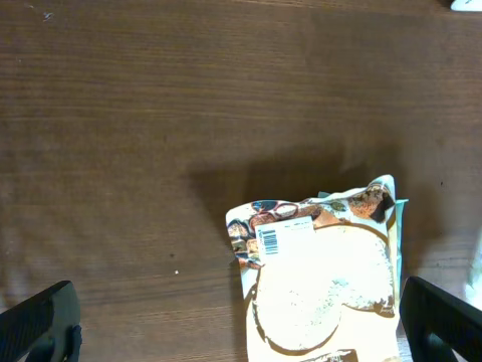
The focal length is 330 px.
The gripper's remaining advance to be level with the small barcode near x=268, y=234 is 6.1in.
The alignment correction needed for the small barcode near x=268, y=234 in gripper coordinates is 0.9in to the right and 3.4in down.
